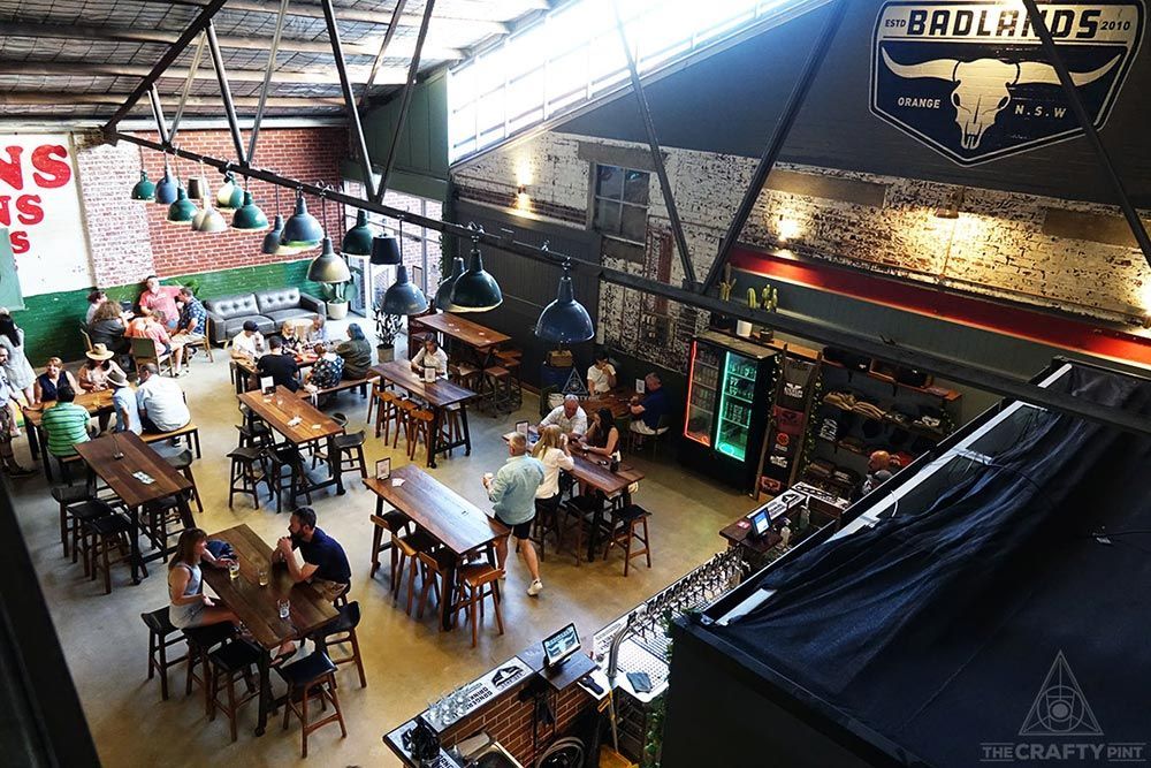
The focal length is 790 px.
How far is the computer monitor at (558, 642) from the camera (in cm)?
478.9
